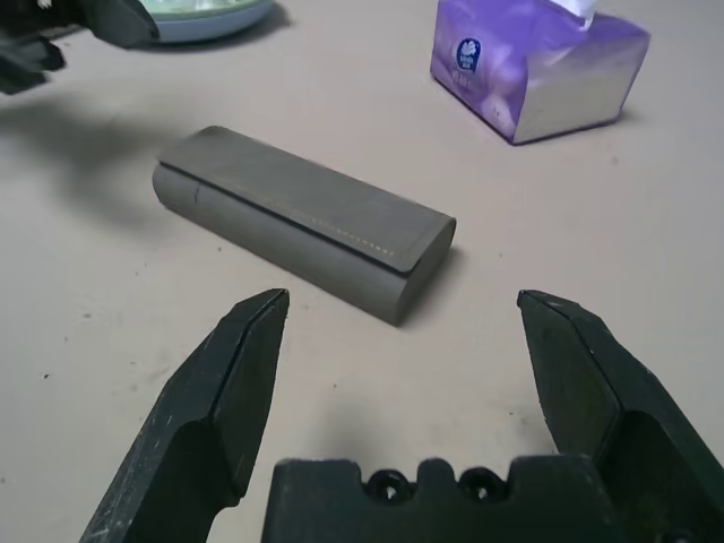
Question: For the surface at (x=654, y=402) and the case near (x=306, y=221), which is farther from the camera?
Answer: the case near (x=306, y=221)

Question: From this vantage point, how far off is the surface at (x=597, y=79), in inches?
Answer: 11.7 inches

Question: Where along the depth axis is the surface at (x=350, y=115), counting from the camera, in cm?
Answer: 33.0 centimeters

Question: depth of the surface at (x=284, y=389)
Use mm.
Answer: 176 millimeters

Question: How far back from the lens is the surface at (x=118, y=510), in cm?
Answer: 6.3 centimeters

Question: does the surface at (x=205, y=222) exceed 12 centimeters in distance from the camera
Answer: yes

